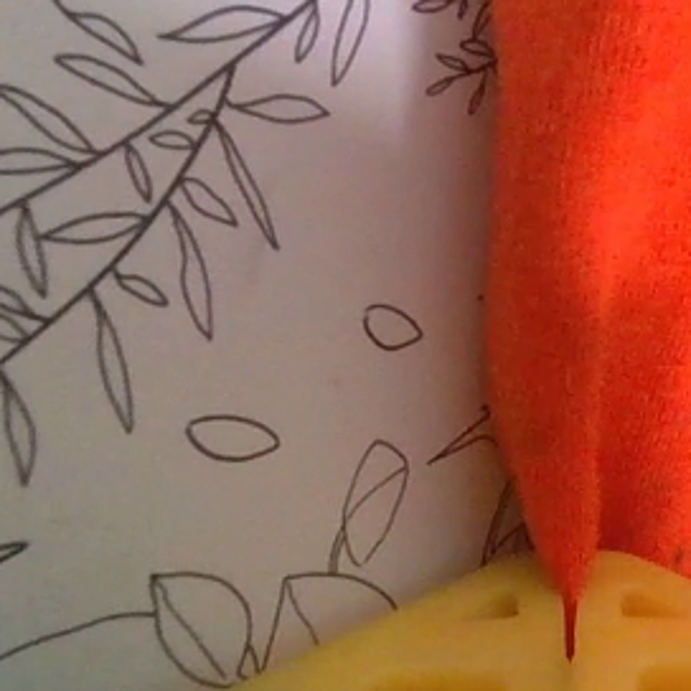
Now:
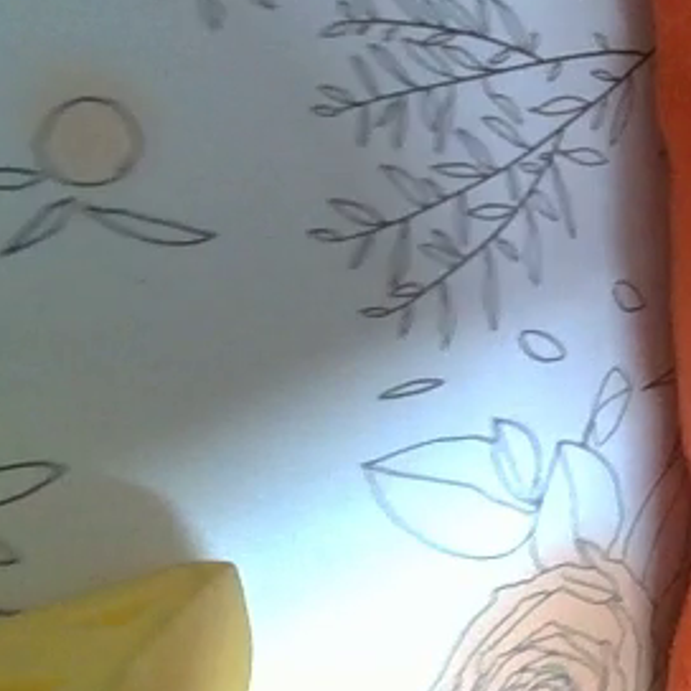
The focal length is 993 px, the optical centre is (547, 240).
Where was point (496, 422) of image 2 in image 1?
[156, 582]
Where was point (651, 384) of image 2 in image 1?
[445, 452]
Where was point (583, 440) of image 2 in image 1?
[330, 566]
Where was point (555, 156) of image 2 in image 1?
[224, 111]
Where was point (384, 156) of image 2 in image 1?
out of view
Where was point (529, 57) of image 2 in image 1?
out of view
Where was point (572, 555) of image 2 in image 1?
out of view
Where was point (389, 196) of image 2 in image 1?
out of view
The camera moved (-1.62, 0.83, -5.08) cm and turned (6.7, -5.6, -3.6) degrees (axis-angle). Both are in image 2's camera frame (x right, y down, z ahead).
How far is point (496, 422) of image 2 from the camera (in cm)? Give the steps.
Match in image 1: (156, 582)
Lens distortion: small
With the camera's turn undone = (156, 582) rotated by (-6.7, 5.6, 3.6) degrees = (225, 680)
Disparity in x = 225 - 496 = -271 px
Pixels from centre = 225 - 547 = -322 px
Depth = (focal length * move right - pixels from centre * move ahead) / disparity = (993 * (-1.62) - (-322) * (-5.08)) / (-271) = (-1608.66 - 1635.76) / (-271) = -3244.42 / (-271) = 12.0 cm
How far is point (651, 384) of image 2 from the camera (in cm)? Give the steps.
Match in image 1: (445, 452)
Lens distortion: small
With the camera's turn undone = (445, 452) rotated by (-6.7, 5.6, 3.6) degrees = (524, 571)
Disparity in y = 571 - 384 = 187 px
Pixels from centre = 571 - 240 = 331 px
Depth = (focal length * move down - pixels from centre * move ahead) / disparity = (993 * 0.83 - 331 * (-5.08)) / 187 = (824.19 - (-1681.48)) / 187 = 2505.67 / 187 = 13.4 cm
